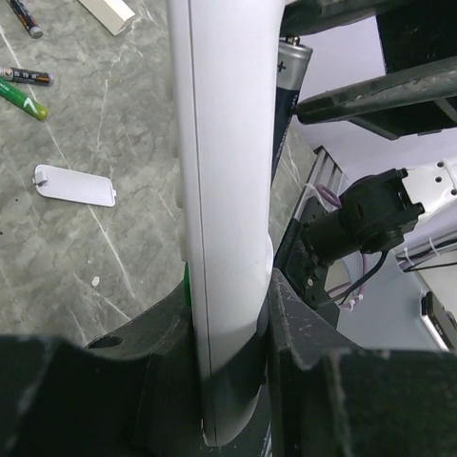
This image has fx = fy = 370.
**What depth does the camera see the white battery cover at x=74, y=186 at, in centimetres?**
28.7 cm

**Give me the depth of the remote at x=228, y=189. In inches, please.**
2.8 in

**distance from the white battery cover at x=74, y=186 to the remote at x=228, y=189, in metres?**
0.255 m

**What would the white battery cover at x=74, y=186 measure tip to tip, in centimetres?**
6.3 cm

